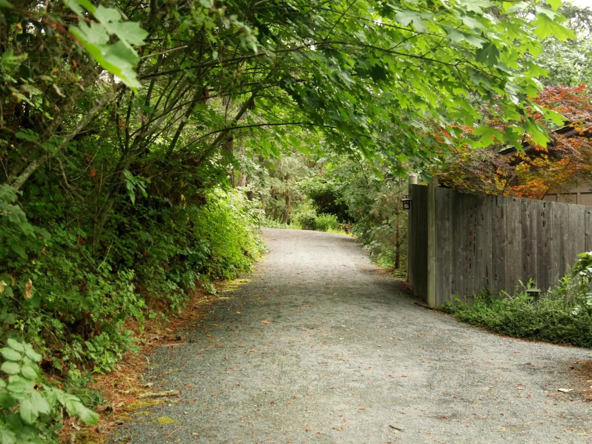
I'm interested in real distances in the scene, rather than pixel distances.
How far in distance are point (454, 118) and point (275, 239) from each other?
53.8ft

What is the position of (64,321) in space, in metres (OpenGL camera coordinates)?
(-2.04, -0.87, -4.56)

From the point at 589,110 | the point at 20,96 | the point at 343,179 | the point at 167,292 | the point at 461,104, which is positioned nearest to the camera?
the point at 20,96

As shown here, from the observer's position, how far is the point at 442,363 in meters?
5.44

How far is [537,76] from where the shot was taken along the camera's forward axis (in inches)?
161

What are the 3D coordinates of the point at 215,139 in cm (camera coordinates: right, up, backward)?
(-127, 130, -814)

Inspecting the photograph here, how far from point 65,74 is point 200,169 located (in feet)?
14.9

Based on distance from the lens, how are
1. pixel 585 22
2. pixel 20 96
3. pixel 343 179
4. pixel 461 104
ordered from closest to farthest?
pixel 20 96, pixel 461 104, pixel 343 179, pixel 585 22

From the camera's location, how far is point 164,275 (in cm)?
729

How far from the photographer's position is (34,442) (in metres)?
2.60

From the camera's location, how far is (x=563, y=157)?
9602 mm

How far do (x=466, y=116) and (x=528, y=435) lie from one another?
2.72m

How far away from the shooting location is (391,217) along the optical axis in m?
13.2

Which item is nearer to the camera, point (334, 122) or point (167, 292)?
point (334, 122)

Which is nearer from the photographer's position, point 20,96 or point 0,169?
point 20,96

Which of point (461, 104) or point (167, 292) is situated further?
point (167, 292)

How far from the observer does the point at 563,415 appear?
4.03 metres

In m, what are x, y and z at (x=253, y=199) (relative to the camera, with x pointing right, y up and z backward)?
(-1.55, 0.82, -18.95)

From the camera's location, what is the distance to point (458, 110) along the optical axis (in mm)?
5193

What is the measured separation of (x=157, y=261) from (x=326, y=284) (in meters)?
4.10

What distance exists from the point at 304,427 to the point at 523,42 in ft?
11.7

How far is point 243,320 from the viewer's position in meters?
7.12

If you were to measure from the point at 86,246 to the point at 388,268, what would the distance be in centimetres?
930
